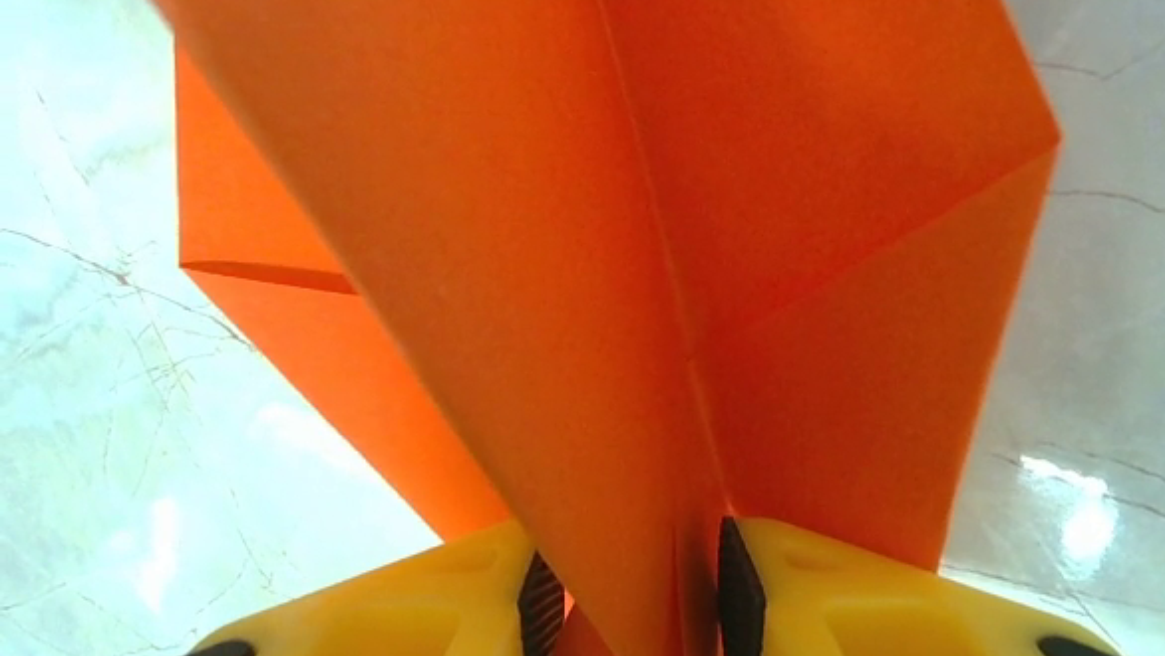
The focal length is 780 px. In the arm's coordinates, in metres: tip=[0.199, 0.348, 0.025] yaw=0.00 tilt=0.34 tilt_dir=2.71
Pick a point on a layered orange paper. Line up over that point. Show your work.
Layered orange paper: at (672, 90)
Where the gripper would land: (673, 486)
Offset right in the picture ~ 0.002 m
Offset up in the picture ~ 0.054 m
Picture right, in the arm's axes = (cos(yaw), sin(yaw)) = (cos(0.00), sin(0.00)) = (1.000, 0.000)
Picture up, in the arm's axes = (-sin(yaw), cos(yaw)) = (0.000, 1.000)
Move = offset right * picture right + offset up * picture up = 0.002 * (1.000, 0.000) + 0.054 * (0.000, 1.000) = (0.002, 0.054) m
Target = tip + move = (0.199, 0.348) + (0.002, 0.054) = (0.201, 0.402) m
Distance to move = sqrt(0.002**2 + 0.054**2) = 0.054 m
Lined up before the move (within 0.02 m)? 0.054 >= 0.02, so no
